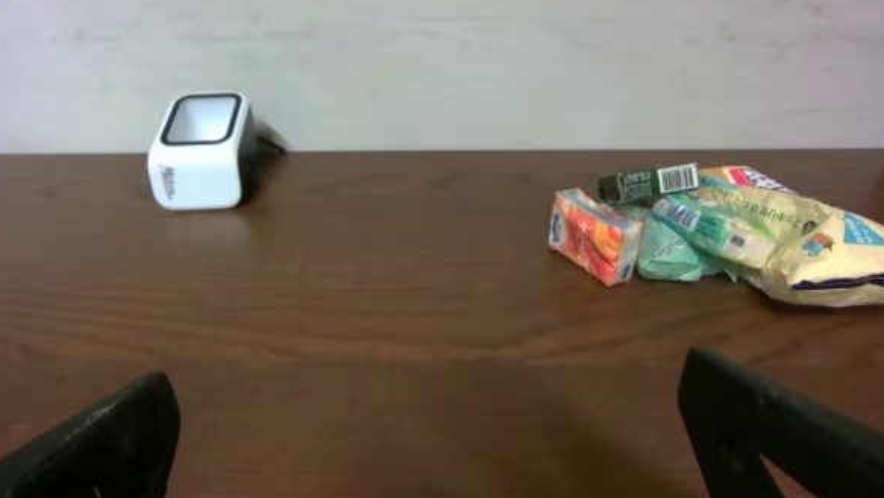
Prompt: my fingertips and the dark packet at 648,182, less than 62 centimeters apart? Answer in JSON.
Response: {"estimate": true}

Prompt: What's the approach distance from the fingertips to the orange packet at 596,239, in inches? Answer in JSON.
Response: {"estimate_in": 10.2}

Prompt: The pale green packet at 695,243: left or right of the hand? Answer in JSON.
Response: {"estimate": "right"}

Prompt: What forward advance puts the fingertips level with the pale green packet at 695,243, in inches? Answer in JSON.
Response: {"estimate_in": 10.0}

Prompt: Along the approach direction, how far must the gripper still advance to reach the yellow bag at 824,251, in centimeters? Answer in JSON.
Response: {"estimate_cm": 20.3}

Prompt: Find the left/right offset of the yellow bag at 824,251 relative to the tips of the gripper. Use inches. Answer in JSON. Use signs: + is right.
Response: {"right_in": 10.1}

